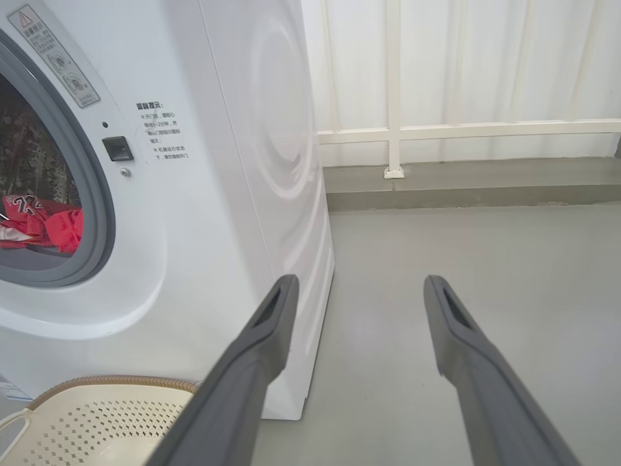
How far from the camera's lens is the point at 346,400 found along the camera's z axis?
56.0 centimetres

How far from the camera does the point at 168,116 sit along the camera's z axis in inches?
11.05

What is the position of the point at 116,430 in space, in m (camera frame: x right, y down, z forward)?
(-0.338, 0.342, 0.558)

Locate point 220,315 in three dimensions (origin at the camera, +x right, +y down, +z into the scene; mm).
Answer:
(-110, 102, 399)

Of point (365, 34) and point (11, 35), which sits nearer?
point (11, 35)

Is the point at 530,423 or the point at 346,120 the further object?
the point at 346,120

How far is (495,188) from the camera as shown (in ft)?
3.462

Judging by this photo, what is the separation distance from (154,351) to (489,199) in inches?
42.81

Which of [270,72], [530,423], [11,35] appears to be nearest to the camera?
[530,423]

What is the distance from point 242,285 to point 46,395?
1.319 ft

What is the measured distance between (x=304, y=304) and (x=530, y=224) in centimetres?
82.8

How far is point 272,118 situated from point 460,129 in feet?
3.066

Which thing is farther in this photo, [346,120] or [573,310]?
[346,120]

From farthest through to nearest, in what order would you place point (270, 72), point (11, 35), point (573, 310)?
1. point (573, 310)
2. point (270, 72)
3. point (11, 35)

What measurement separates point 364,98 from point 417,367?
1.001 metres

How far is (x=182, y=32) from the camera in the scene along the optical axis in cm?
26.1

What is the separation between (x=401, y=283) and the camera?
81.2 cm

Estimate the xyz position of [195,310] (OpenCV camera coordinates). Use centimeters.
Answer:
(-14.1, 9.6, 40.3)

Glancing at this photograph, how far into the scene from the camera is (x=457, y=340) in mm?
77

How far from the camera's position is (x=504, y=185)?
1.064 metres

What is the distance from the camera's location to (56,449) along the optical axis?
0.506 metres

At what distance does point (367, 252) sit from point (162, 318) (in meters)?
0.646

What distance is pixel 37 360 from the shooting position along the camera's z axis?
1.768 ft
